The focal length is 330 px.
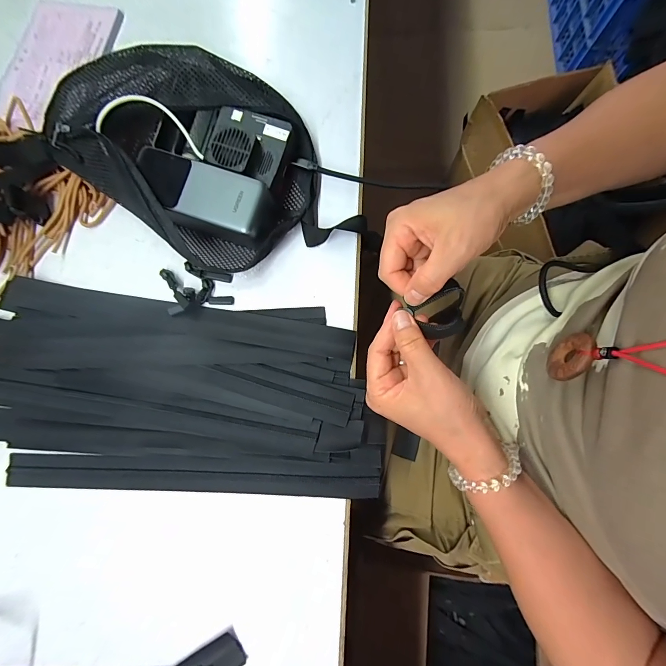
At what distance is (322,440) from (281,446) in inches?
1.57

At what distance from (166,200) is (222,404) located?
19.7cm

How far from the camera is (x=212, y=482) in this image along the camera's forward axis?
0.307 metres

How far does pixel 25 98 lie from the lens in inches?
14.95

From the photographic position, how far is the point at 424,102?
5.605 ft

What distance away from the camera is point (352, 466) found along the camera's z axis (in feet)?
0.989

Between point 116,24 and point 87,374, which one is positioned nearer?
point 87,374

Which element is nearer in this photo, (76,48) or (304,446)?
(304,446)

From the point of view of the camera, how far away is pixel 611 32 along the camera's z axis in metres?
1.033

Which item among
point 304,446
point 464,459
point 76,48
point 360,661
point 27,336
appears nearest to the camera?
point 464,459

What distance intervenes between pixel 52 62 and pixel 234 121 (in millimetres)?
258

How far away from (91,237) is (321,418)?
31.4 cm

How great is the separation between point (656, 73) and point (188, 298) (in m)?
0.443

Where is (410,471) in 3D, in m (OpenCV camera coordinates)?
(0.095, 0.169, 0.401)

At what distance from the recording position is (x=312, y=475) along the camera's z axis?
30.2 centimetres

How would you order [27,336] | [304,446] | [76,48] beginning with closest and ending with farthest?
[304,446]
[27,336]
[76,48]

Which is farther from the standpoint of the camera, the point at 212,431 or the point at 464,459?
the point at 212,431

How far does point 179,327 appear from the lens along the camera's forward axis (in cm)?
32.8

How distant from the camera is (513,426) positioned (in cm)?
29.9

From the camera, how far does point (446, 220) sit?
0.237 m

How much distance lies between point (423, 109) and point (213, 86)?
1802 millimetres

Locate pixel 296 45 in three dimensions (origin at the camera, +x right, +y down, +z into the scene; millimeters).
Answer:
(-44, -344, 391)

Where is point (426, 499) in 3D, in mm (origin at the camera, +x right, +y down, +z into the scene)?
(112, 199, 392)
